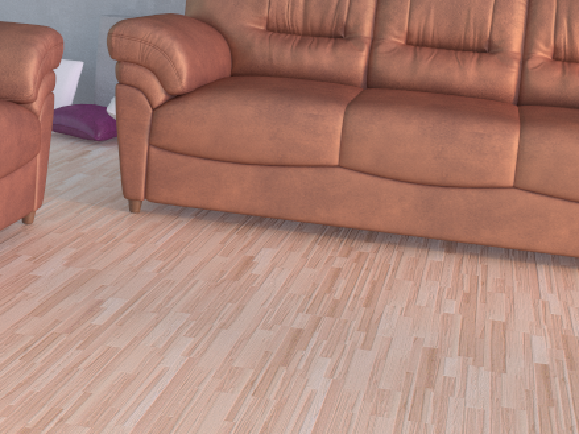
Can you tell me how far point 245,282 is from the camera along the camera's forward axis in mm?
3296

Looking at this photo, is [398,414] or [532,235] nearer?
[398,414]

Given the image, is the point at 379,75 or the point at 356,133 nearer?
the point at 356,133

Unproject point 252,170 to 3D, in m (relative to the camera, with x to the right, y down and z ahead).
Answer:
(-0.12, -0.15, 3.84)

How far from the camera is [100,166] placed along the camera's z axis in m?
4.67

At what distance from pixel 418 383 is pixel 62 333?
83 cm

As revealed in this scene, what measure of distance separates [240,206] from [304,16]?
36.9 inches

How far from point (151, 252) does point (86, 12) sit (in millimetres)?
2449

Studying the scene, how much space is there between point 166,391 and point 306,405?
0.96 feet

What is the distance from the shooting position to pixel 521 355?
9.55 feet

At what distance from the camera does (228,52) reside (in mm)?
4407

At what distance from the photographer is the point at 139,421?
2.32 m

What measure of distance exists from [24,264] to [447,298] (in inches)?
46.7

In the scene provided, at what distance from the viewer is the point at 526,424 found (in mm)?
2489

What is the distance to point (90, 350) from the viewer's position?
267 centimetres

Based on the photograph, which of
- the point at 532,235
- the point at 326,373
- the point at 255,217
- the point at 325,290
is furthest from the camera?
the point at 255,217

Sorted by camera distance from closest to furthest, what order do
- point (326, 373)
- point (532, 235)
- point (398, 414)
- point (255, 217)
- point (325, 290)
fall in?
1. point (398, 414)
2. point (326, 373)
3. point (325, 290)
4. point (532, 235)
5. point (255, 217)

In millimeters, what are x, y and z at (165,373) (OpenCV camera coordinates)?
(-269, 338, 2575)

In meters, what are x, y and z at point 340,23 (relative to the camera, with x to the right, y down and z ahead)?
(0.19, -0.73, 4.38)

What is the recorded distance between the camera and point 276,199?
3.84 m

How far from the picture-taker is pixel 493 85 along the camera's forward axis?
4218 millimetres

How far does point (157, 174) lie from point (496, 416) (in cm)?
173

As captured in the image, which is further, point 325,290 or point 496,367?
point 325,290
